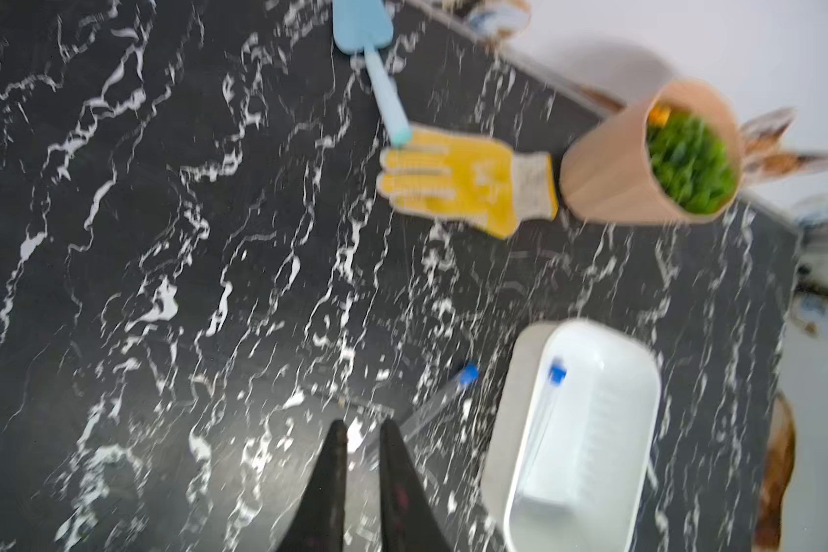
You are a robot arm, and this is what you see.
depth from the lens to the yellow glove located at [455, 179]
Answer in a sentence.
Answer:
The yellow glove located at [455, 179] is at a depth of 38.7 centimetres.
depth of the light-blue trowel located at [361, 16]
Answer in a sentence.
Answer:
The light-blue trowel located at [361, 16] is at a depth of 37.0 centimetres.
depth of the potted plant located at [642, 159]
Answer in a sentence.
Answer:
The potted plant located at [642, 159] is at a depth of 31.4 centimetres.
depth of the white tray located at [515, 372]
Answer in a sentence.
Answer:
The white tray located at [515, 372] is at a depth of 38.3 centimetres.
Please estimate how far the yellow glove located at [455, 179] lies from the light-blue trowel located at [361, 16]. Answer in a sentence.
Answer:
Going straight from the yellow glove located at [455, 179] to the light-blue trowel located at [361, 16] covers 20.2 centimetres.
